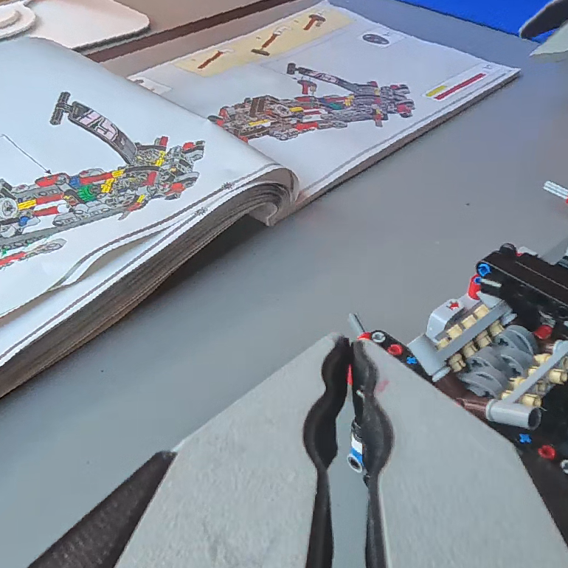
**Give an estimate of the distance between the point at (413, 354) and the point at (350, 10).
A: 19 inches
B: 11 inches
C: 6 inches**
A

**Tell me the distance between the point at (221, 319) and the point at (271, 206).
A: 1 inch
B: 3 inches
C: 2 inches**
B

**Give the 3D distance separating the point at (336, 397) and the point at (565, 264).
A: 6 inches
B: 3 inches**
A

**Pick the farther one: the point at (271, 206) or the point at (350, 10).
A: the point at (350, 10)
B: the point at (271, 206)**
A

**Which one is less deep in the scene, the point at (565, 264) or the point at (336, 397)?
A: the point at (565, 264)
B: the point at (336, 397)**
B

